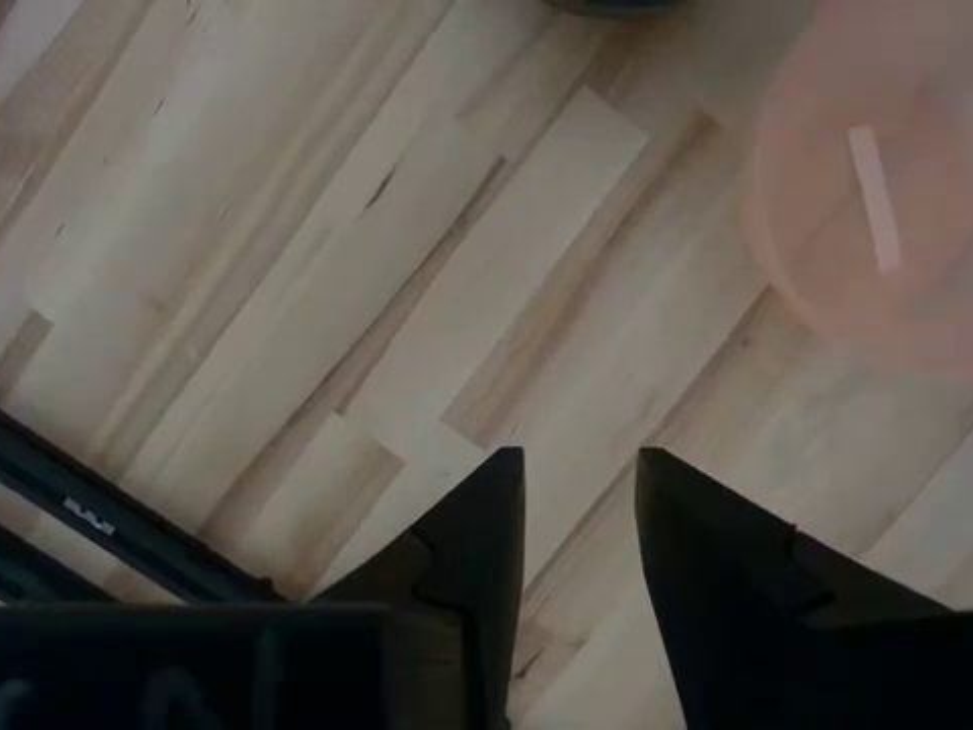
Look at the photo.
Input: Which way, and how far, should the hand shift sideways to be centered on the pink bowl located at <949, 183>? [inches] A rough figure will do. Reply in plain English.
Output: Roughly 8in to the right for the pink bowl located at <949, 183>.
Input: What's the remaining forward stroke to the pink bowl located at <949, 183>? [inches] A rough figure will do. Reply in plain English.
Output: 10in from the fingertips.
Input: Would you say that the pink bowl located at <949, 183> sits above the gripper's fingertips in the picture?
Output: Yes.
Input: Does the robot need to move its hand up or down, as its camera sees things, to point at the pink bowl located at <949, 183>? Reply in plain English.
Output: Up, toward the pink bowl located at <949, 183>.
